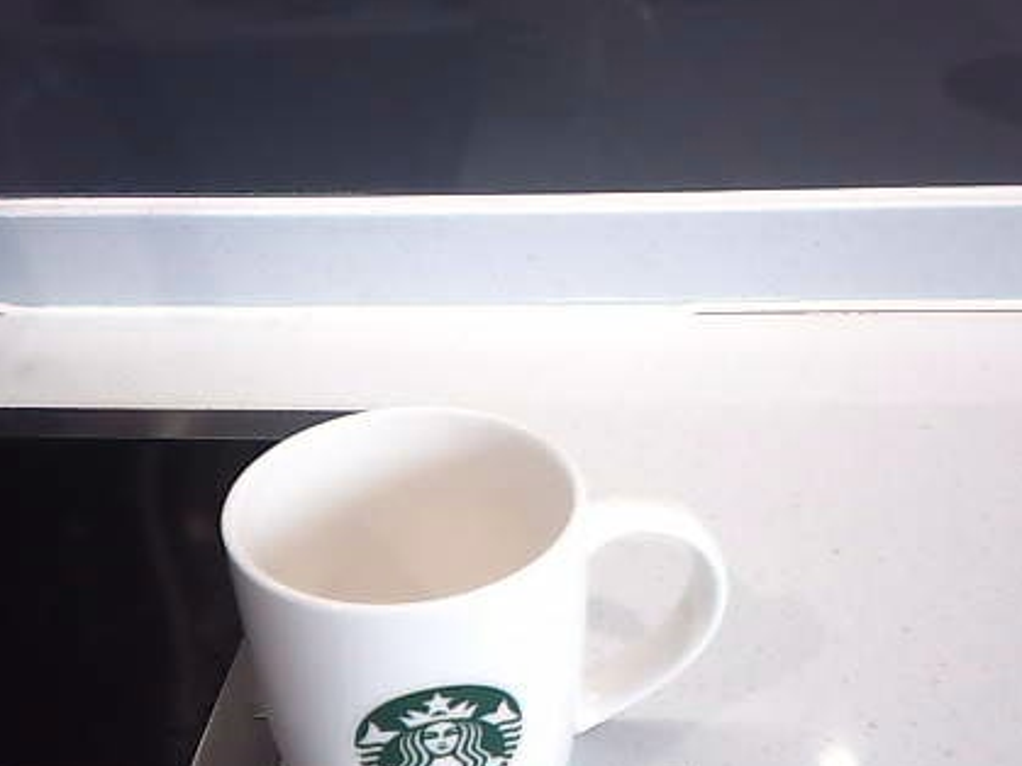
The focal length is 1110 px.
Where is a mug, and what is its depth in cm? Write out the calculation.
Pixel: (408, 542)
Opposite edges: (273, 449), (572, 736)
Span in the image = √((572 - 273)² + (736 - 449)²) = 414 px
Actual span ≈ 10.4 cm
Depth = focal length × actual span / span in the image = 1110 × 10.4 / 414 = 27.9 cm
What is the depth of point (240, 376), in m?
0.51
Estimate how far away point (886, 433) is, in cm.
44.6
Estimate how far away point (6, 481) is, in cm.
46.1
